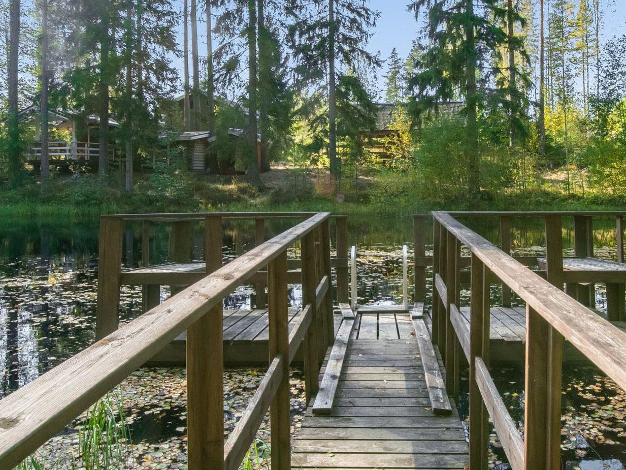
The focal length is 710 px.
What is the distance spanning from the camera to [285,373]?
3115 mm

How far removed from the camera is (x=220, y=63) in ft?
92.4

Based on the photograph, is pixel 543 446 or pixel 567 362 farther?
pixel 567 362

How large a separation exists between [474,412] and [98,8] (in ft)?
90.5

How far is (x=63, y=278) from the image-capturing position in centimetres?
1171

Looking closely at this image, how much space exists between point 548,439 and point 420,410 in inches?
97.3

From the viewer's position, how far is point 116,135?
2730 centimetres

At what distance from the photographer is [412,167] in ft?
82.2

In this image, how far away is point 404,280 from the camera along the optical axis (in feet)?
26.1

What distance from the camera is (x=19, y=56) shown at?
1256 inches

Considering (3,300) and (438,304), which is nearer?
(438,304)

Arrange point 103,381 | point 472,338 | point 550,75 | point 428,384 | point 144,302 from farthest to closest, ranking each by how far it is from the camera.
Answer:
point 550,75, point 144,302, point 428,384, point 472,338, point 103,381

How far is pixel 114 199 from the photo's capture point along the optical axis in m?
25.9

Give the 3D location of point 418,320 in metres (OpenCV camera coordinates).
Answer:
(1.02, 0.82, 6.72)

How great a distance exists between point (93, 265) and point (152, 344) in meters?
12.7

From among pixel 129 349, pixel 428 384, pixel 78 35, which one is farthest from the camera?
pixel 78 35

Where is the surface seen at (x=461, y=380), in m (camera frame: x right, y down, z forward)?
(1.17, 1.15, 5.49)

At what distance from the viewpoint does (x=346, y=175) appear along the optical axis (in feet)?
95.0

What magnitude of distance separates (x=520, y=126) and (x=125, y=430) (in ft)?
72.3

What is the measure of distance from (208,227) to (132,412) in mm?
1610

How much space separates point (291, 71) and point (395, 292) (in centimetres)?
1992

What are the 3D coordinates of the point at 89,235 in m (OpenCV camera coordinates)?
(-5.94, 0.04, 19.68)

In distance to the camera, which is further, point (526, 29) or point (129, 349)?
point (526, 29)
